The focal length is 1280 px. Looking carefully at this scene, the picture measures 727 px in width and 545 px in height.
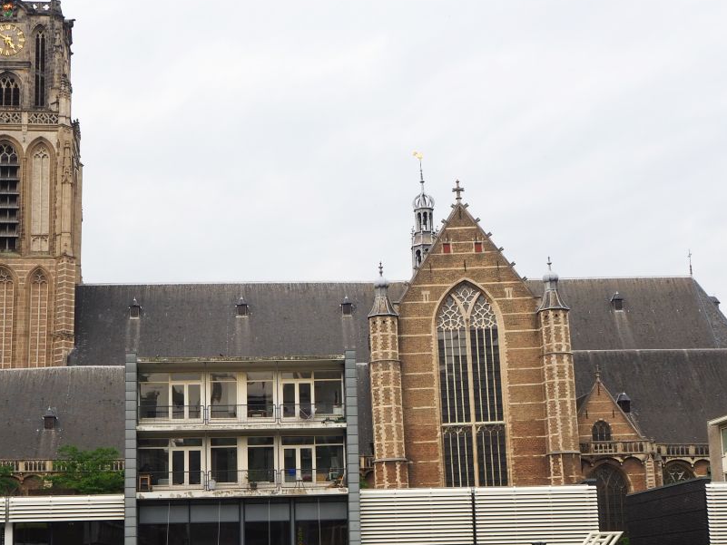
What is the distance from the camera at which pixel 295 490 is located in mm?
43336

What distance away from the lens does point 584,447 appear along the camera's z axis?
197 feet

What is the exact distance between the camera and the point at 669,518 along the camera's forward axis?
47.9 meters

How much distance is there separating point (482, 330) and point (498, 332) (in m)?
0.74

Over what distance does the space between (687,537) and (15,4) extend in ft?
160

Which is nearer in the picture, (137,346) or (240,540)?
(240,540)

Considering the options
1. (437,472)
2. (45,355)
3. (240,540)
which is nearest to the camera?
(240,540)

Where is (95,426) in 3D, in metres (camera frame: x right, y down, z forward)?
(-13.00, 7.49, 61.67)

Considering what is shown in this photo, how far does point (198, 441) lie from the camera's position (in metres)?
44.6

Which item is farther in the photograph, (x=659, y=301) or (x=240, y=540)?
(x=659, y=301)

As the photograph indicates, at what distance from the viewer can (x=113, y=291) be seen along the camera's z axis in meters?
70.9

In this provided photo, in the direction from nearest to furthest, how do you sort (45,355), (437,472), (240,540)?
(240,540) → (437,472) → (45,355)

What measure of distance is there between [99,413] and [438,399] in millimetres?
17253

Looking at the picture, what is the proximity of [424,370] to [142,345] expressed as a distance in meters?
18.1

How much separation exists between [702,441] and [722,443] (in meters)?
6.41

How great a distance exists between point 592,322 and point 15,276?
31.4 meters

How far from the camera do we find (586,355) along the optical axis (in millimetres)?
67088

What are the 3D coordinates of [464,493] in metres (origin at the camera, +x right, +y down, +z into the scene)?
(3.53, 7.76, 44.66)

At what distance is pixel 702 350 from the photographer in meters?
68.3

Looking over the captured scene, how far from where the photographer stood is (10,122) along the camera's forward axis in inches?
2810

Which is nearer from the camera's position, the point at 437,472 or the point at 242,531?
the point at 242,531

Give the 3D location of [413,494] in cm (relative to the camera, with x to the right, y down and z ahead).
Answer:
(174, 777, 4448)

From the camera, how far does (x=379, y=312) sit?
188ft
